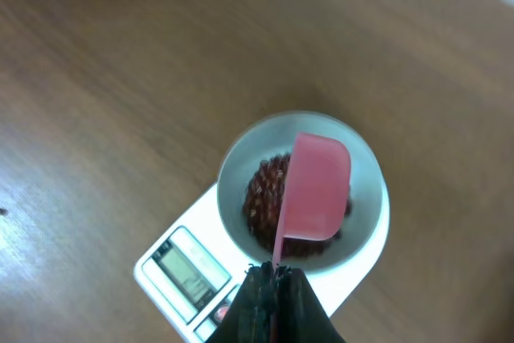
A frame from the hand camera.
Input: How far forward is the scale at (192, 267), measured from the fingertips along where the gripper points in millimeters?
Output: Approx. 140 millimeters
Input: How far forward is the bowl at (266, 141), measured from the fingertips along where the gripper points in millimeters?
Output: Approx. 170 millimeters
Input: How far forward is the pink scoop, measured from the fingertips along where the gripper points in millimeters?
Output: Approx. 29 millimeters
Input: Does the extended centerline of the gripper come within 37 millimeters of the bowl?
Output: Yep
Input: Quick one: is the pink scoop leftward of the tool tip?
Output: Nope
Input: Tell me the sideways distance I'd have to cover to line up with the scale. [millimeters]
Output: Left 80 millimeters
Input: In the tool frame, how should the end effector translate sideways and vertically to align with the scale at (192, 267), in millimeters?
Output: Left 80 millimeters / down 119 millimeters
